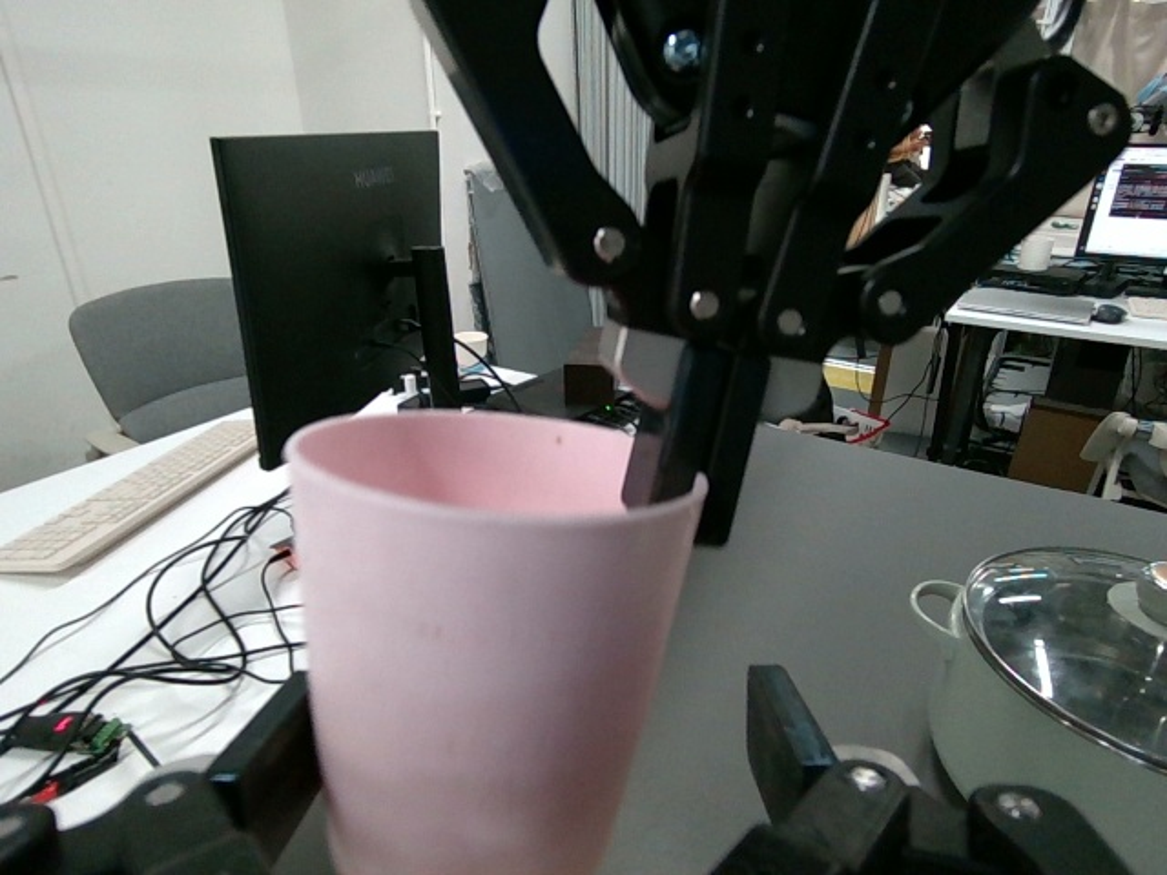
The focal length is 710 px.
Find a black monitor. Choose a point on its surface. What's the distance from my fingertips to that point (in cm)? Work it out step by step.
Where the fingertips would meet: at (545, 712), depth ~ 16.4 cm
Black monitor: at (329, 292), depth ~ 78.1 cm
Forward = object depth - fingertip depth = 78.1 - 16.4 = 61.7 cm
Right of the fingertips ~ -27.9 cm
Down from the fingertips ~ -23.1 cm
Total distance = sqrt(forward**2 + right**2 + down**2) = sqrt(61.7**2 + (-27.9)**2 + (-23.1)**2) = 71.5 cm
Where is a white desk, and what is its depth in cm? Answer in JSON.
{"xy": [81, 626], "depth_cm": 72.7}
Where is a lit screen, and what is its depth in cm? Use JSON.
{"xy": [1131, 210], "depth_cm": 198.8}
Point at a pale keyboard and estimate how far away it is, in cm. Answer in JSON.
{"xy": [128, 511], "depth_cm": 90.7}
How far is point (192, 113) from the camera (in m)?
2.077
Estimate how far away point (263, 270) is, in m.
0.669
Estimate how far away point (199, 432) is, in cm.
116.6
